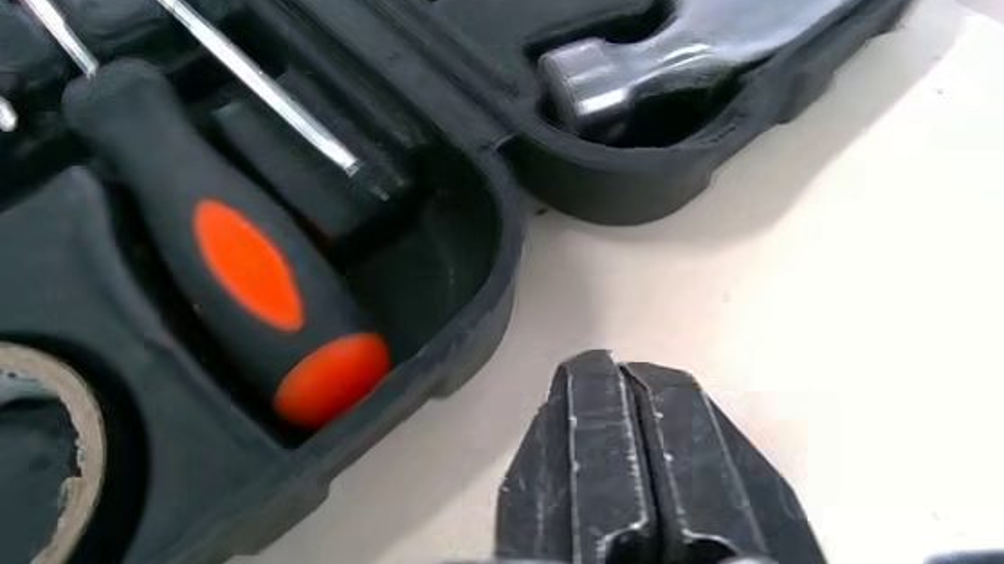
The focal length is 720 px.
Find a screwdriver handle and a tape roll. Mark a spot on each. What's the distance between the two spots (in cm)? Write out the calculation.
Screwdriver handle: pixel (278, 309), depth ≈ 13.1 cm
Tape roll: pixel (33, 375), depth ≈ 12.6 cm
Offset in the image plane ≈ 4.4 cm
Depth offset = 13.1 - 12.6 = 0.5 cm
Total distance = √(offset in the image plane² + depth offset²) = √(4.4² + 0.5²) = 4.4 cm
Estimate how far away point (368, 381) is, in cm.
13.3
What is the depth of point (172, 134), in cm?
14.7
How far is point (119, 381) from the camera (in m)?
0.126
